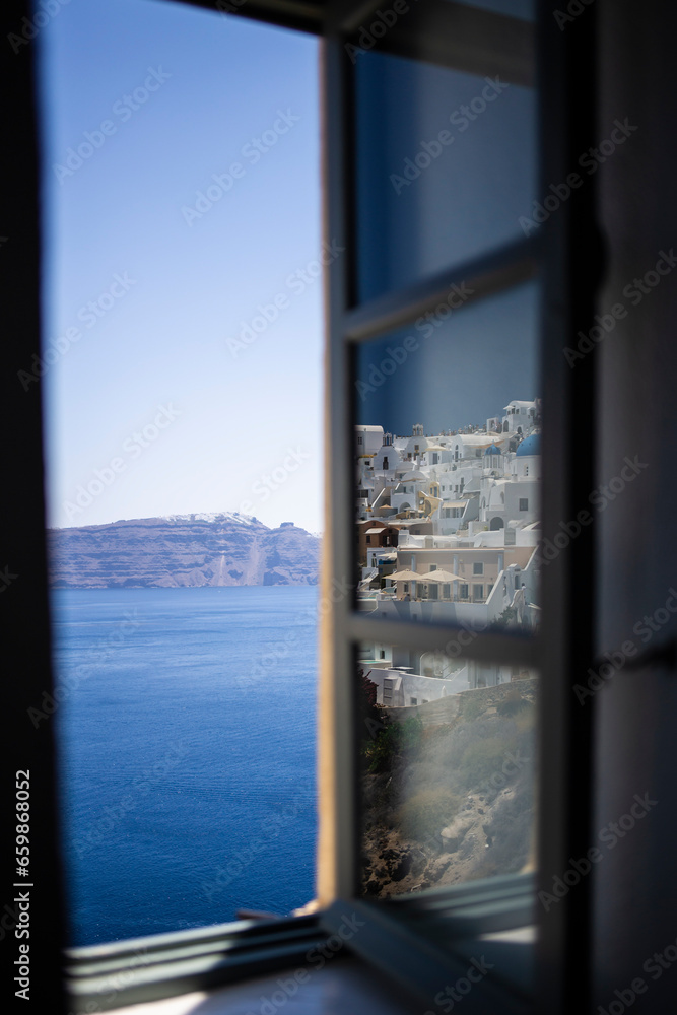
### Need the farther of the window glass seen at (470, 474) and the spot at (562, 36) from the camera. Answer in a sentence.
The window glass seen at (470, 474) is deeper.

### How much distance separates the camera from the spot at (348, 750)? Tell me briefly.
Close to 105.4 centimeters.

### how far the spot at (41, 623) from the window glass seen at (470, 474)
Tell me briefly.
Estimated: 48.4 centimeters.

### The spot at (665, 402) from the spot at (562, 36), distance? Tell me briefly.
Around 32.4 centimeters.

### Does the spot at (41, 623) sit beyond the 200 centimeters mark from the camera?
No

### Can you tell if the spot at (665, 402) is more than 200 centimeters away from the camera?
No

